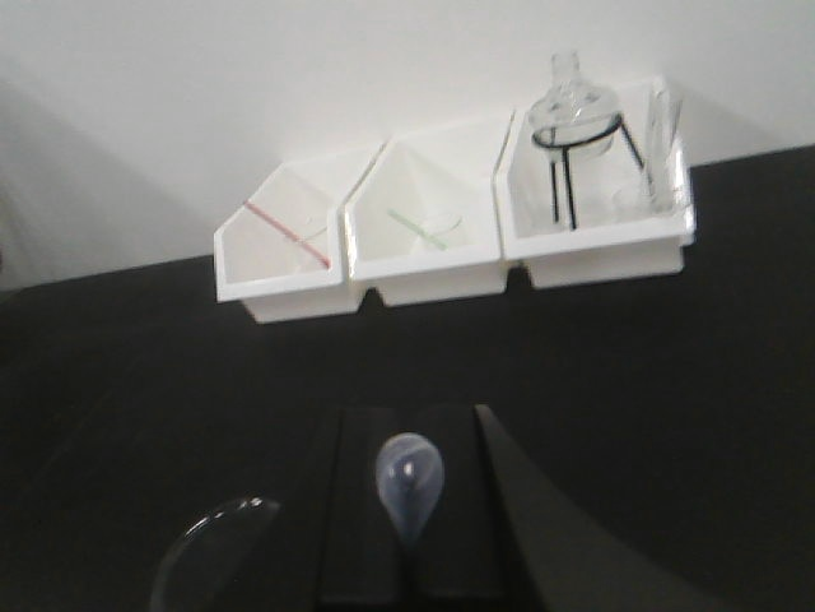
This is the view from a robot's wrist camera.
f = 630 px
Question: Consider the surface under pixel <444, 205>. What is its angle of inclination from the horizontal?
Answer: 63°

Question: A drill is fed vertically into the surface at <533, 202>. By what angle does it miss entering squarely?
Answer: 81°

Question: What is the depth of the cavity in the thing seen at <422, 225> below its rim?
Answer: 11 cm

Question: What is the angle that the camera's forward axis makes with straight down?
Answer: 59°

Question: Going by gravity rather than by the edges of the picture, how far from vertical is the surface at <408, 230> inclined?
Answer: 6°

